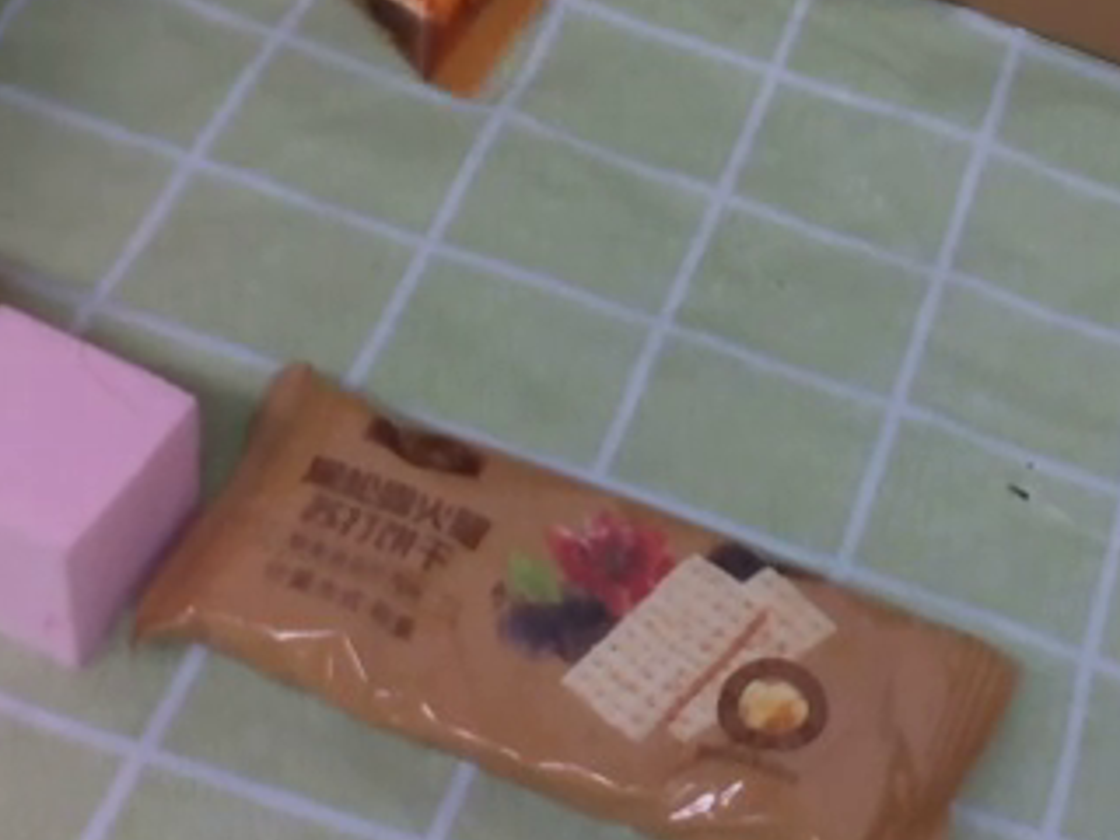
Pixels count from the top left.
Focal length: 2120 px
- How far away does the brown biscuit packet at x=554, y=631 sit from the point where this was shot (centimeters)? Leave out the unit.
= 34.8
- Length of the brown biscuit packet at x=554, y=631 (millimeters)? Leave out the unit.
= 130
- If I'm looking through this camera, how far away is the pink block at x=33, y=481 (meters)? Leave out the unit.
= 0.324
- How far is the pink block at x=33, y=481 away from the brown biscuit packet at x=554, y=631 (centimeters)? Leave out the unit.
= 8.3
